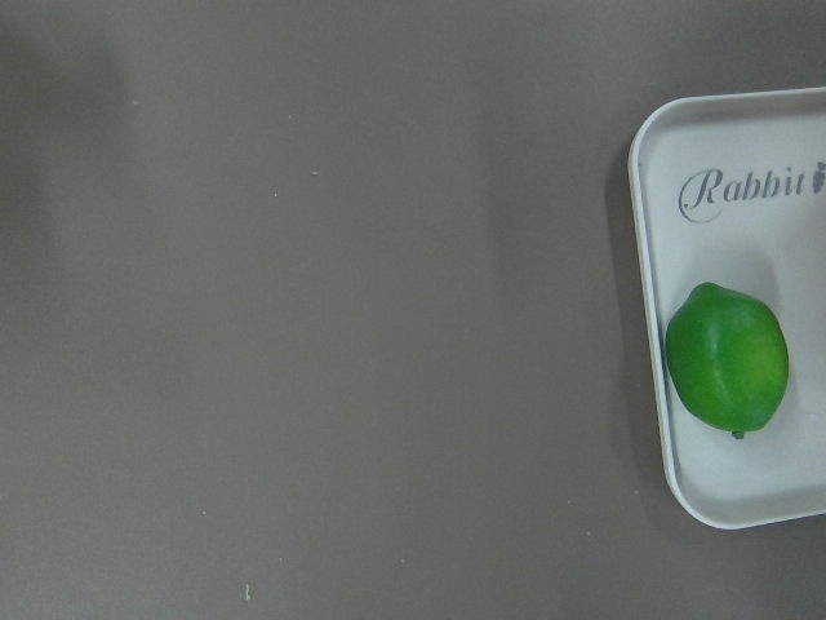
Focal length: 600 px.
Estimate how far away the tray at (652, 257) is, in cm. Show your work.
Physical span ≈ 22.4 cm
Edge pixels: (726, 94), (726, 528)
Span in pixels = 528 − 94 = 434 px
Depth = focal length × physical span / span in pixels = 600 × 22.4 / 434 = 31.0 cm
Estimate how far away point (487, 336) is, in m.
0.31
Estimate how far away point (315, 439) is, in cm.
29.6
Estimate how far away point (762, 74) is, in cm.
32.4
